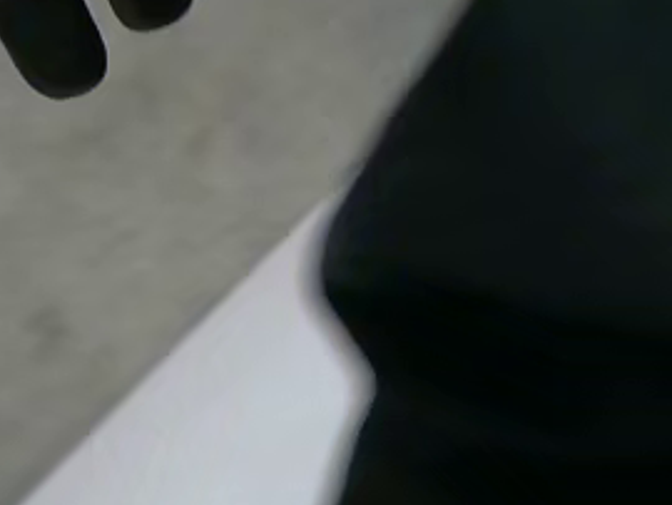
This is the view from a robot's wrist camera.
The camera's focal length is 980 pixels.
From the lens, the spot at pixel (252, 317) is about 26 inches away.
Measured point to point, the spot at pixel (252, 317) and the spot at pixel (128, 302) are 5 inches apart.
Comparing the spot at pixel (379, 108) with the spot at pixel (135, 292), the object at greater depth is the spot at pixel (379, 108).
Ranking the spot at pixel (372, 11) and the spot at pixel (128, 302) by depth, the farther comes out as the spot at pixel (372, 11).
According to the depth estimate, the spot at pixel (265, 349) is 23 inches from the camera.
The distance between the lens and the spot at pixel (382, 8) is 42 inches.
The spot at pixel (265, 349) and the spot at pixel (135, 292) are 7 inches apart.
